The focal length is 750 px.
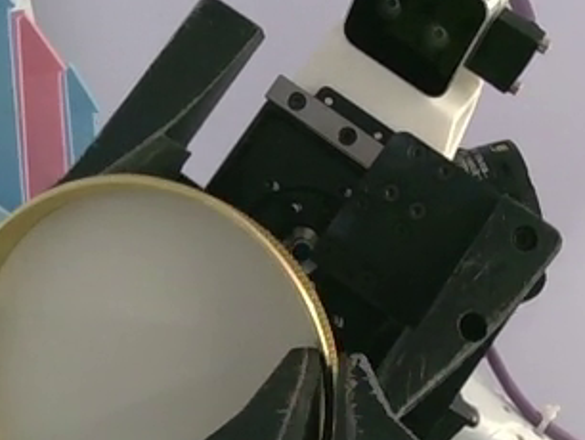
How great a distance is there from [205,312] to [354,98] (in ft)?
0.396

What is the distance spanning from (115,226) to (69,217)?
0.034 feet

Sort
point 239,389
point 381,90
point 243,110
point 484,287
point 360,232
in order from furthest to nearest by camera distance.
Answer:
point 243,110 > point 381,90 > point 360,232 > point 484,287 > point 239,389

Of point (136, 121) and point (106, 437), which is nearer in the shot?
point (106, 437)

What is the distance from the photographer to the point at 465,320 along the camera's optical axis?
0.657 feet

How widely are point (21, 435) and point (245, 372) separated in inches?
2.06

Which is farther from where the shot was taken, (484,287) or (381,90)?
(381,90)

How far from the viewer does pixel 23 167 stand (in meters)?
0.492

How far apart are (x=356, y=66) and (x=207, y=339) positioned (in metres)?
0.130

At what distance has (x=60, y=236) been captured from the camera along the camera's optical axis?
0.158 meters

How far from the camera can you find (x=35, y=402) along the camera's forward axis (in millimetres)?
163

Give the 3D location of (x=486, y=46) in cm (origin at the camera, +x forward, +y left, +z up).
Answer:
(23.3, -6.2, 5.5)

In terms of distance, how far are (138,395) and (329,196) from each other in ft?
0.357

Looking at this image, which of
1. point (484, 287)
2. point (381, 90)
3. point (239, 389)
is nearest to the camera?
point (239, 389)

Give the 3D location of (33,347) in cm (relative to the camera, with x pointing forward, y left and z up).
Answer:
(16.3, 5.5, -2.7)

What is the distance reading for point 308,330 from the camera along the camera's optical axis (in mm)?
145

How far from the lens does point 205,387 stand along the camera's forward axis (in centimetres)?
15.3

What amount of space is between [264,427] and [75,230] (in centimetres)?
7.4

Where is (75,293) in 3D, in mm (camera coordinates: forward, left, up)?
(160, 45, -15)

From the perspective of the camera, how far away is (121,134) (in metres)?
0.206

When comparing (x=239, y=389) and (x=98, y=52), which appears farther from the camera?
(x=98, y=52)

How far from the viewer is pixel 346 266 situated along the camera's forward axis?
0.226 meters

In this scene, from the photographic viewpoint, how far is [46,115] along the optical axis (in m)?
0.581
